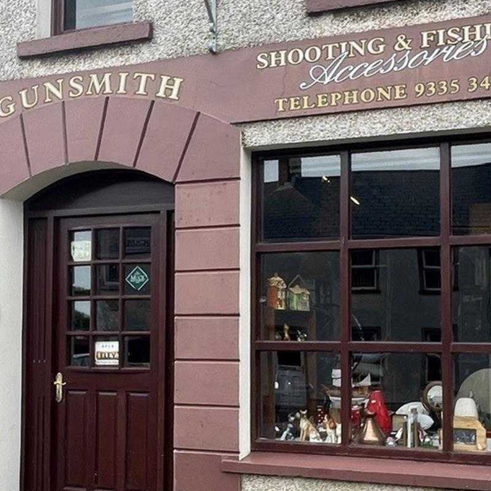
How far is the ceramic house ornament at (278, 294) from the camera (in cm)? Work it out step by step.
Edges: (277, 274), (276, 309)
True size ≈ 25.1 cm
Apparent size = √((277 − 276)² + (309 − 274)²) = 35 px
Focal length ≈ 720 px
Depth = focal length × true size ÷ apparent size = 720 × 25.1 ÷ 35 = 516.3 cm
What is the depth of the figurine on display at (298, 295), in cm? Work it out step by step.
Edges: (299, 275), (298, 311)
True size ≈ 25.1 cm
Apparent size = √((299 − 298)² + (311 − 275)²) = 36 px
Depth = focal length × true size ÷ apparent size = 720 × 25.1 ÷ 36 = 502.0 cm
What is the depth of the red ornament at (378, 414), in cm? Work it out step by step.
Edges: (372, 390), (388, 435)
True size ≈ 32.6 cm
Apparent size = √((388 − 372)² + (435 − 390)²) = 48 px
Depth = focal length × true size ÷ apparent size = 720 × 32.6 ÷ 48 = 489.0 cm
